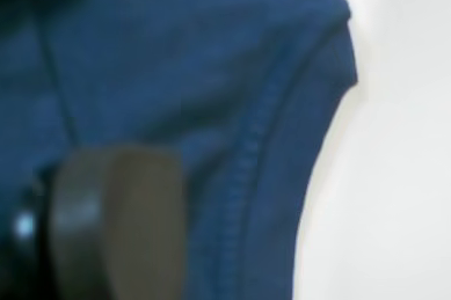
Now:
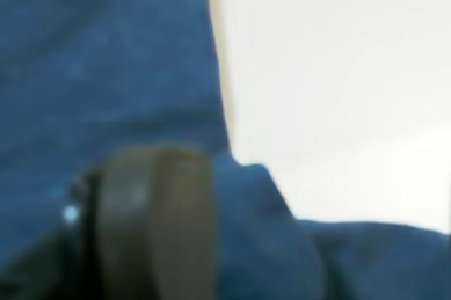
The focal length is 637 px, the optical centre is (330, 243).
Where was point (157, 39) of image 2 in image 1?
out of view
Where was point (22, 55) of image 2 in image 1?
out of view
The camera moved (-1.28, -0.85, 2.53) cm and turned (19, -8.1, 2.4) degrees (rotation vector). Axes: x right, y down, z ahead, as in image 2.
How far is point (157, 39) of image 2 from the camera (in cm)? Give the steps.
Match in image 1: out of view, so can't triangulate
Depth ≈ 21.2 cm
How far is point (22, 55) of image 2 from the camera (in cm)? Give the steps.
Match in image 1: out of view, so can't triangulate
Depth ≈ 20.1 cm
